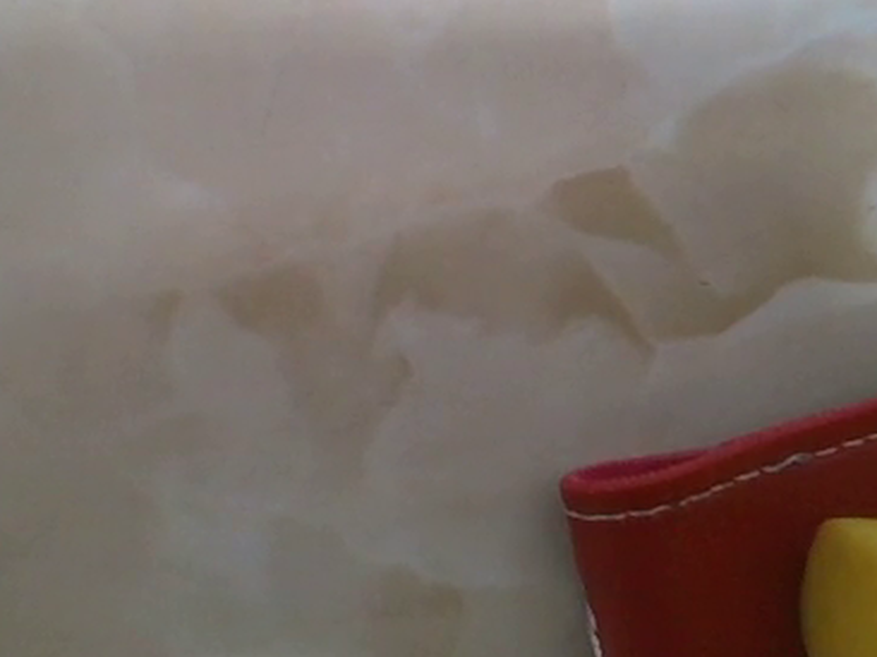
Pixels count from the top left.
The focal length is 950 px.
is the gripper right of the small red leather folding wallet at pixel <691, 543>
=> No
